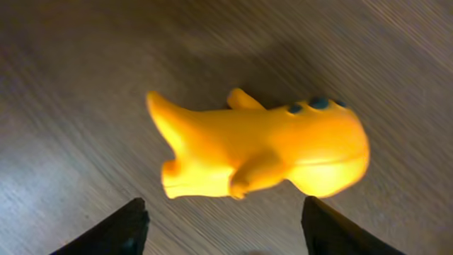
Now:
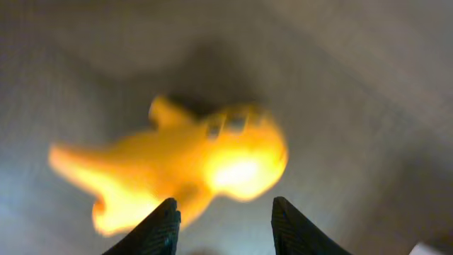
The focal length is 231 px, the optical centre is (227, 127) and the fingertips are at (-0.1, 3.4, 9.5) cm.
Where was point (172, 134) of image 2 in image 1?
[250, 113]
